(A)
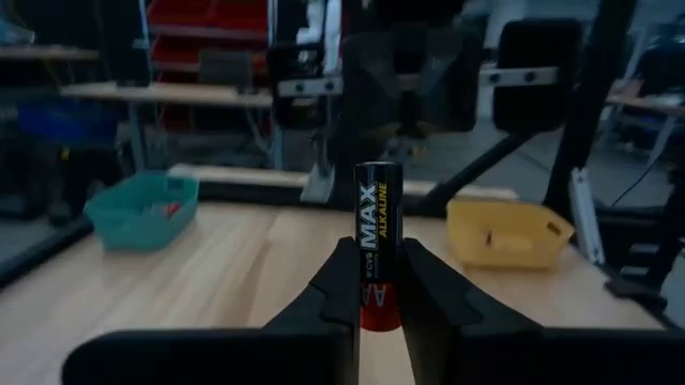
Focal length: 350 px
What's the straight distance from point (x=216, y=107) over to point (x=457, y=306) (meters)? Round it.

about 3.4 m

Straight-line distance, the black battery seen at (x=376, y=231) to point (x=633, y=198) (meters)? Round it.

about 3.8 m

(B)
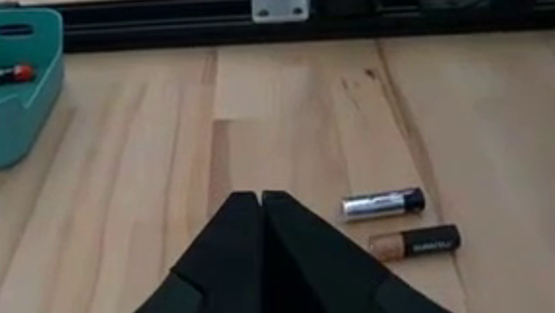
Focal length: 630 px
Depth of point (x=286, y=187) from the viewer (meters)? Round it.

about 0.4 m

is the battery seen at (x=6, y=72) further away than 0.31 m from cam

yes

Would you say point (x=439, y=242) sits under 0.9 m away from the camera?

yes

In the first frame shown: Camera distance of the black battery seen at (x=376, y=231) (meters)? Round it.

about 0.1 m

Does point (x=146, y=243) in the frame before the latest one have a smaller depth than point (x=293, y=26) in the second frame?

yes

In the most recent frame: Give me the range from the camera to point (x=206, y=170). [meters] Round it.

about 0.4 m

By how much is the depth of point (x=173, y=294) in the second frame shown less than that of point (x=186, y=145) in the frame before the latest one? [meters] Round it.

3.4 m

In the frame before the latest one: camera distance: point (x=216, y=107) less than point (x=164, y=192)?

no

